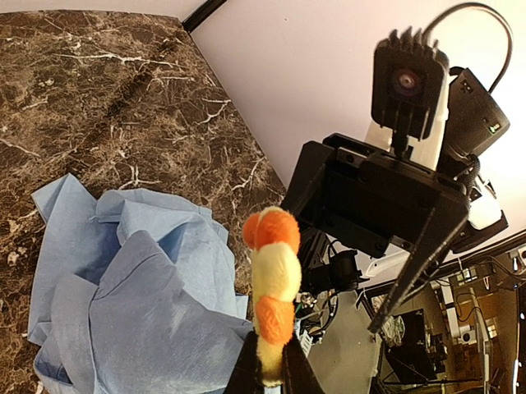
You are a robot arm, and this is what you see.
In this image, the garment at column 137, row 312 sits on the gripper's left.
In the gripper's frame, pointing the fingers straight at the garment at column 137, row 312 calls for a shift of 3.2 inches left and 1.8 inches down.
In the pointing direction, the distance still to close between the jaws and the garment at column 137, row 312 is 2.0 inches.
